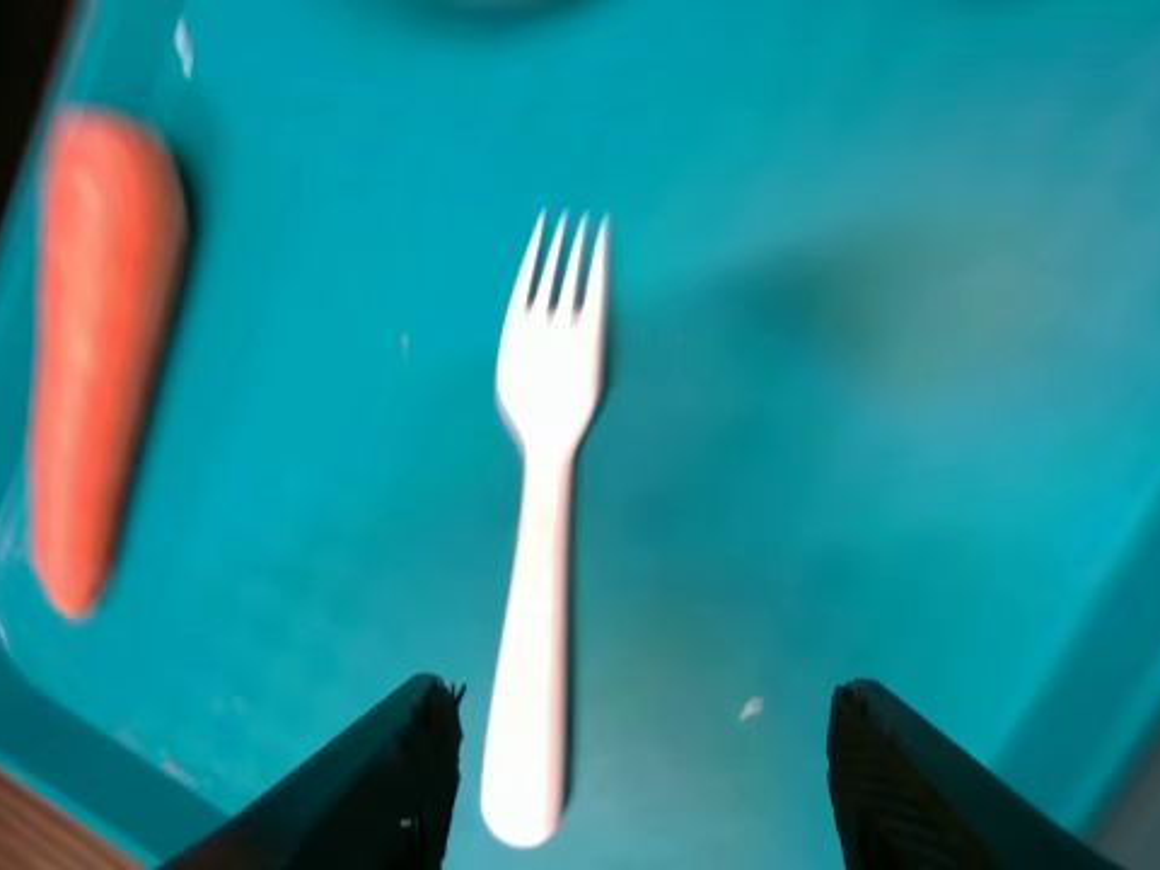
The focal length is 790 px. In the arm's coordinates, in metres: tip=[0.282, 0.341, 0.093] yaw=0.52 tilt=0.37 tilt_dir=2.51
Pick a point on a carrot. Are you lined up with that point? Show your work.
Carrot: pixel (112, 221)
Spot straight below the gripper: (705, 539)
Offset right in the image ≈ -0.143 m
Offset up in the image ≈ 0.076 m
Image right, in the arm's axes = (cos(yaw), sin(yaw)) = (cos(0.52), sin(0.52)) = (0.868, 0.497)
Image up, in the arm's axes = (-sin(yaw), cos(yaw)) = (-0.497, 0.868)
Move = offset right * image right + offset up * image up = -0.143 * (0.868, 0.497) + 0.076 * (-0.497, 0.868) = (-0.162, -0.005) m
New position = tip + move = (0.282, 0.341) + (-0.162, -0.005) = (0.120, 0.336) m
Distance to move = sqrt((-0.162)^2 + (-0.005)^2) = 0.162 m
Lined up (within 0.02 m)? 0.162 >= 0.02, so no
